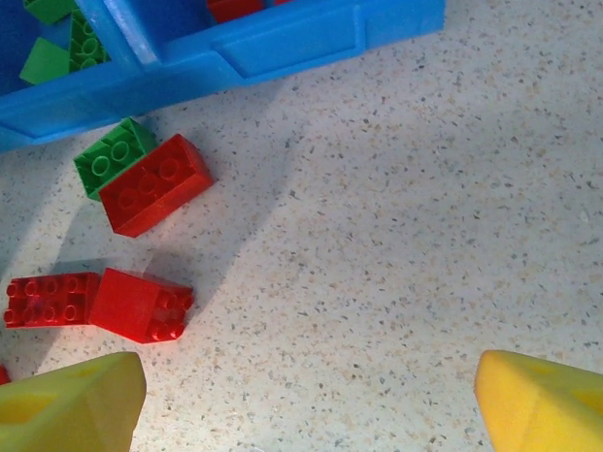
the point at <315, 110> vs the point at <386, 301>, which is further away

point at <315, 110>

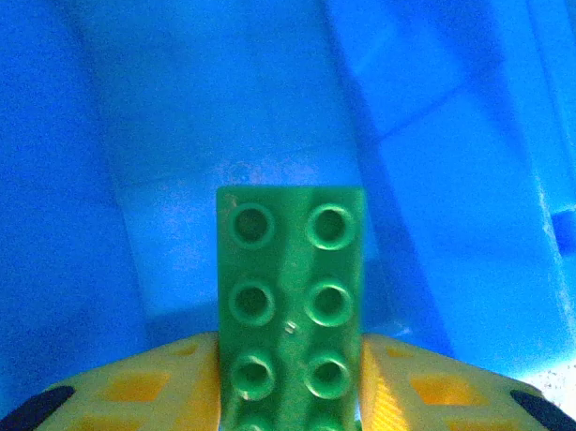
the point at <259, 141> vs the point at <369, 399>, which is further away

point at <259, 141>

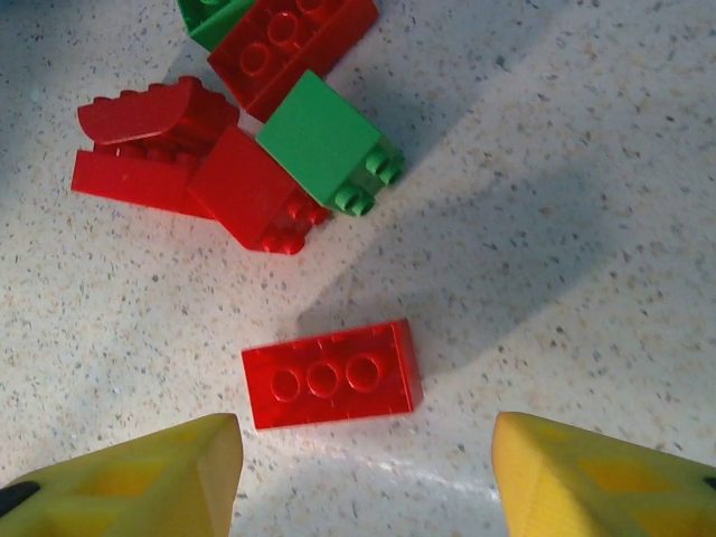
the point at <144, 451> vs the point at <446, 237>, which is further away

point at <446, 237>

